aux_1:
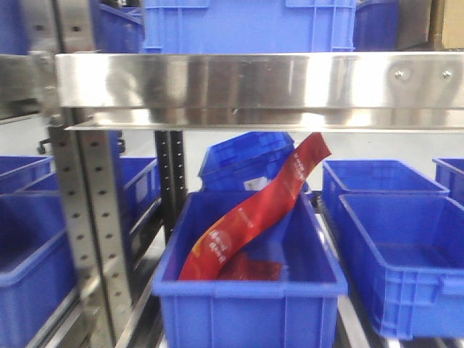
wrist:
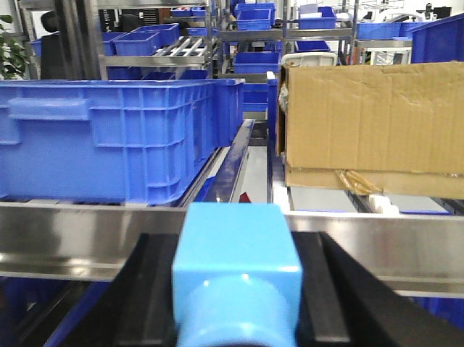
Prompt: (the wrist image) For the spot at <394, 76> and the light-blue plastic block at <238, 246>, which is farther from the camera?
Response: The spot at <394, 76>.

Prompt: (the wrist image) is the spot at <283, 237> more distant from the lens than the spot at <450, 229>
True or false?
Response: False.

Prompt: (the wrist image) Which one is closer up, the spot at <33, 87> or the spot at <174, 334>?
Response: The spot at <174, 334>.

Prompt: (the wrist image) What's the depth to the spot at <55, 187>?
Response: 505 mm.

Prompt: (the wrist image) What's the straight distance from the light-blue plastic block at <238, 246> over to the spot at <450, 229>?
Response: 381 mm.

